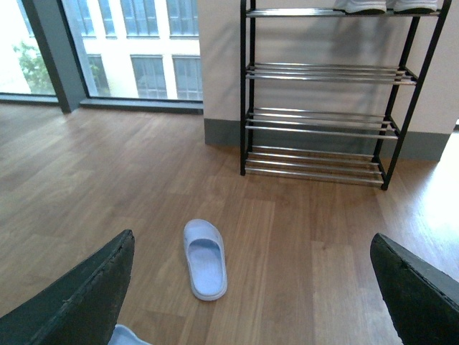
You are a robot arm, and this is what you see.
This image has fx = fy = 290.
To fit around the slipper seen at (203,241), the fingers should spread 94 millimeters.
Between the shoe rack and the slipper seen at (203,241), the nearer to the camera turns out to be the slipper.
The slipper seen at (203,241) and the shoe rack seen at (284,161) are 554 millimeters apart.
